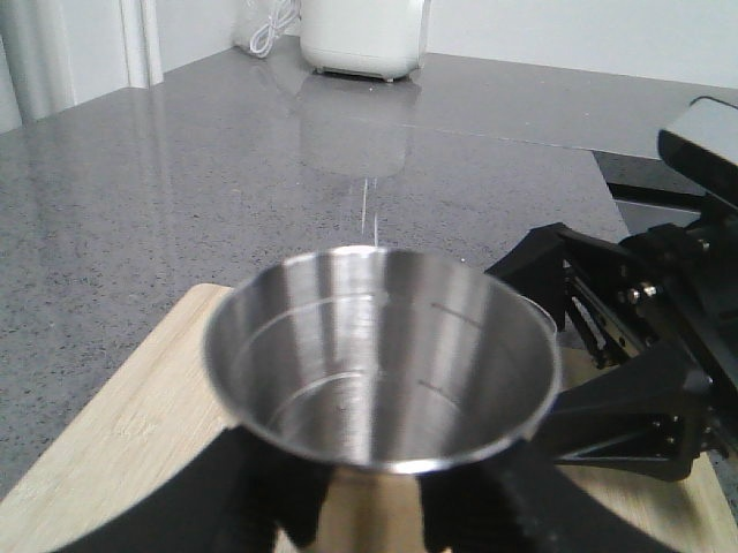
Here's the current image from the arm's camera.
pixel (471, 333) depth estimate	12.2 centimeters.
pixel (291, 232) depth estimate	45.3 centimeters.
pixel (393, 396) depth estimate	13.6 centimeters.
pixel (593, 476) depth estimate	24.5 centimeters.
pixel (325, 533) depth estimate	8.6 centimeters.
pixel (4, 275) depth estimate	36.3 centimeters.
